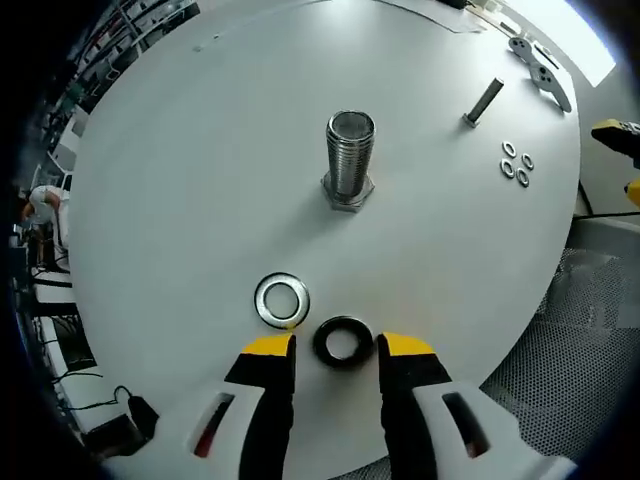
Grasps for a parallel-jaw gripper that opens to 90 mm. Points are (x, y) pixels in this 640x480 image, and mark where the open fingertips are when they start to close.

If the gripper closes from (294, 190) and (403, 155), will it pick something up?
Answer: Yes

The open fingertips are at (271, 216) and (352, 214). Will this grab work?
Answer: No

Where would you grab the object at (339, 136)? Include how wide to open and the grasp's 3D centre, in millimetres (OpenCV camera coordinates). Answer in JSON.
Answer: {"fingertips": [[286, 172], [408, 168]], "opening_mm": 63, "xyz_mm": [7, -37, 101]}

